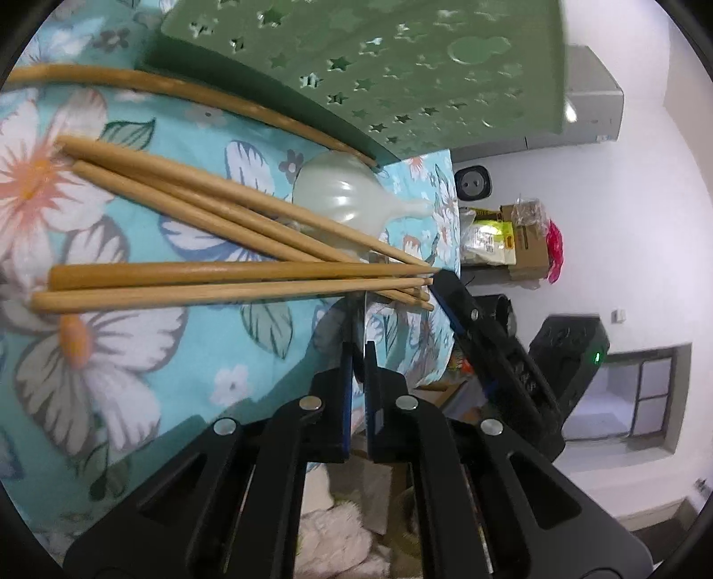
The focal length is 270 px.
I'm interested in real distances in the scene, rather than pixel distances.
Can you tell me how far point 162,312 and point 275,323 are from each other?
0.159 feet

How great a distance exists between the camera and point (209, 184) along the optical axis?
0.080 metres

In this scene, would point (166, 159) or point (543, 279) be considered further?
point (543, 279)

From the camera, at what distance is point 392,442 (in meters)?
0.066

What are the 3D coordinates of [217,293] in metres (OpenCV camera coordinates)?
(-0.047, 0.004, 0.083)

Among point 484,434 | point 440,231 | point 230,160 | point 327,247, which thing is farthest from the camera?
point 440,231

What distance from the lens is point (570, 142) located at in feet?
4.932

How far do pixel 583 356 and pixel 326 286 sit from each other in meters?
0.190

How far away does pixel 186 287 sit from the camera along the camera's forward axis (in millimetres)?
74

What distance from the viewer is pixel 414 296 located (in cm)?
19.5

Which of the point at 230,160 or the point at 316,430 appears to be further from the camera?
the point at 230,160

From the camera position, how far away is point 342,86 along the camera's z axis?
0.098 metres

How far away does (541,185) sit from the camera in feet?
5.697

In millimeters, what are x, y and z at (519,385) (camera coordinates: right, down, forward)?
(96, 61, 135)

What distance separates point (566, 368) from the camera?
0.157m

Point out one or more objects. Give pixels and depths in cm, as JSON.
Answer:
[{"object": "pale plastic spoon", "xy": [342, 196], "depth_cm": 15.1}, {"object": "green star-holed holder", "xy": [401, 67], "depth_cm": 8.6}, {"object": "thin metal utensil", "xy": [362, 320], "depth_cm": 14.4}]

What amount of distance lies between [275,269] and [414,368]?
0.176 m

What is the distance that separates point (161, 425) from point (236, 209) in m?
0.081
